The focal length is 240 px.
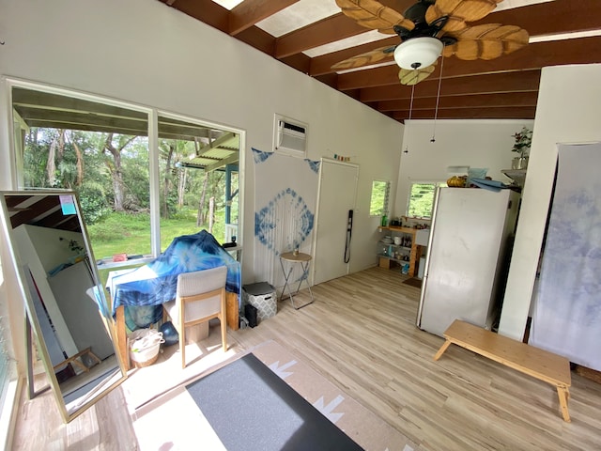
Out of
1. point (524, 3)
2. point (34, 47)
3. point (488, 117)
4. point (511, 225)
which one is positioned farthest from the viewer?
point (488, 117)

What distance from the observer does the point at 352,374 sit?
214 cm

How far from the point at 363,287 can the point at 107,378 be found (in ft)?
11.3

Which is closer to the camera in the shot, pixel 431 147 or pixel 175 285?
pixel 175 285

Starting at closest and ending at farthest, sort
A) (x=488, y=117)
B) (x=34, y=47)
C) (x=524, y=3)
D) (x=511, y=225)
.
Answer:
(x=34, y=47) < (x=524, y=3) < (x=511, y=225) < (x=488, y=117)

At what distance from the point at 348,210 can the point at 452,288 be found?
2.15m

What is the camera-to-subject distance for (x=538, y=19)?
1.98 m

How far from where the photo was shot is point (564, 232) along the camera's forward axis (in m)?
2.22

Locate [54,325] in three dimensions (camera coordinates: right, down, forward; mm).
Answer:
(-1668, 679, 1600)

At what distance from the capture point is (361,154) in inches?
174

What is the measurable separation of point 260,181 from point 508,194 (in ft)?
8.75

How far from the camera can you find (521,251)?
8.20ft

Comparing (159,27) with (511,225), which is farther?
(511,225)

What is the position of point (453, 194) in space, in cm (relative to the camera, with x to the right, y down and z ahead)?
(166, -33, 257)

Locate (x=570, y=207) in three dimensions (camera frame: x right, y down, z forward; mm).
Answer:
(2512, -170, 2191)

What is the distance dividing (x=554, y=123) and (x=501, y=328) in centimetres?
219

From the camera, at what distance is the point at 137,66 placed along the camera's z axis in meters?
2.07

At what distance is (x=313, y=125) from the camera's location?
3.57 meters

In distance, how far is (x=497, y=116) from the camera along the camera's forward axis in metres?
4.17

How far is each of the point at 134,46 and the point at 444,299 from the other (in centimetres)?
397

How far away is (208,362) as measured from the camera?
86.2 inches

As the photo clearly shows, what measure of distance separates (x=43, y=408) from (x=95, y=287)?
0.84m

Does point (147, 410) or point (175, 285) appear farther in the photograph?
point (175, 285)
